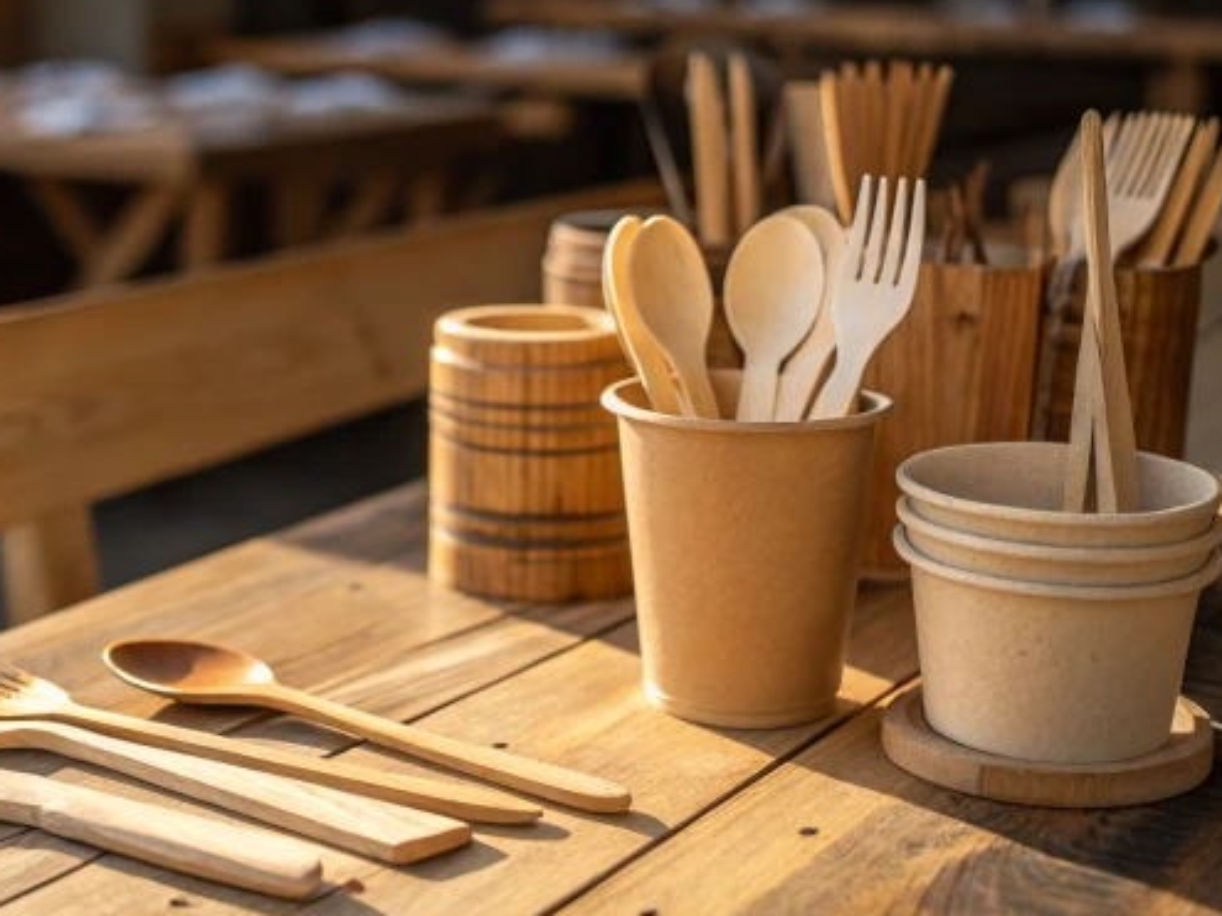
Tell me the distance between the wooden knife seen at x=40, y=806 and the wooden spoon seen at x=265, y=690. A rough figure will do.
Approximately 0.09 meters

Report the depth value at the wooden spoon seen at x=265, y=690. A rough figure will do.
Approximately 0.79 meters

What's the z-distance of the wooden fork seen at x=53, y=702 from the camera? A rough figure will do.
Approximately 0.78 meters

